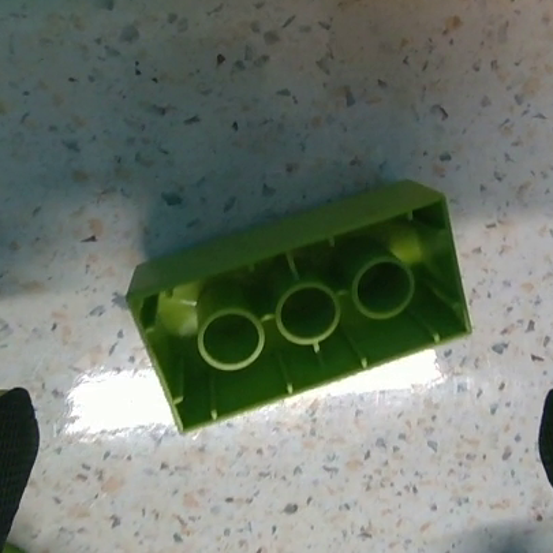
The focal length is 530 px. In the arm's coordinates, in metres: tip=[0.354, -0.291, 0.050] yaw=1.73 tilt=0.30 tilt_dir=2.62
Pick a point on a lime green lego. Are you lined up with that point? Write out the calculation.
Lime green lego: at (268, 313)
Spot straight below the gripper: (272, 371)
Offset right in the picture ≈ 0.000 m
Offset up in the picture ≈ 0.012 m
Picture right, in the arm's axes = (cos(yaw), sin(yaw)) = (cos(1.73), sin(1.73)) = (-0.159, 0.987)
Picture up, in the arm's axes = (-sin(yaw), cos(yaw)) = (-0.987, -0.159)
Move = offset right · picture right + offset up · picture up = 0.000 · (-0.159, 0.987) + 0.012 · (-0.987, -0.159) = (-0.012, -0.002) m
Target = tip + move = (0.354, -0.291) + (-0.012, -0.002) = (0.342, -0.293) m
Length of the move = √((-0.012)² + (-0.002)²) = 0.012 m
Lined up (within 0.02 m)? 0.012 < 0.02, so yes
